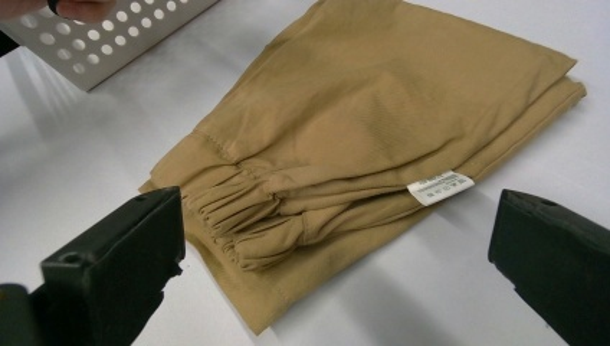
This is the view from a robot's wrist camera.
1. On screen, is the white care label at column 435, row 189 positioned down or up compared with the cloth at column 390, row 95?
Down
2. which way should the white care label at column 435, row 189 move sideways to be horizontally centered in the image? one word please.
Left
